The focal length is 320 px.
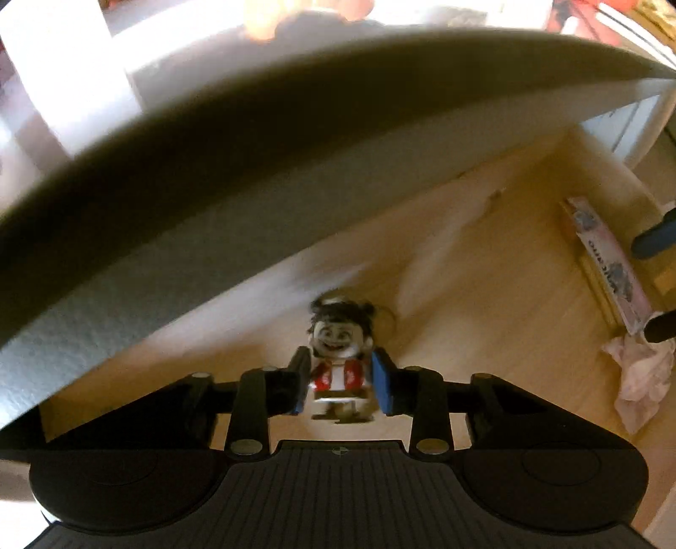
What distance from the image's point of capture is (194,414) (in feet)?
0.22

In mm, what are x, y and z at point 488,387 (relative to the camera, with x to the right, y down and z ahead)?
(43, 32, 79)

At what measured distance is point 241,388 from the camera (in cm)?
8.2

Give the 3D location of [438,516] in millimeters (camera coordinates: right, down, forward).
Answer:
(16, 39, 38)

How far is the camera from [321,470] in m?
0.05

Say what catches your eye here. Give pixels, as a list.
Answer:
- pink printed packet (609, 262)
- white marble counter (190, 81)
- light wooden drawer (485, 262)

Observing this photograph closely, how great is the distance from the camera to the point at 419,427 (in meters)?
0.07

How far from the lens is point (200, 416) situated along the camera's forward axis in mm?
71

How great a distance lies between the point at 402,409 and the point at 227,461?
60 mm

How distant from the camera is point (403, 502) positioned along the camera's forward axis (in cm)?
4.2

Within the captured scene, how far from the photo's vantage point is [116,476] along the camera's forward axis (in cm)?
4.0

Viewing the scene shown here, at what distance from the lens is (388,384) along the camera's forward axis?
0.329ft

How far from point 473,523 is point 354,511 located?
2.0cm

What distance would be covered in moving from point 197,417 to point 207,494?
30mm

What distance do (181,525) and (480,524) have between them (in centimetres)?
4.9
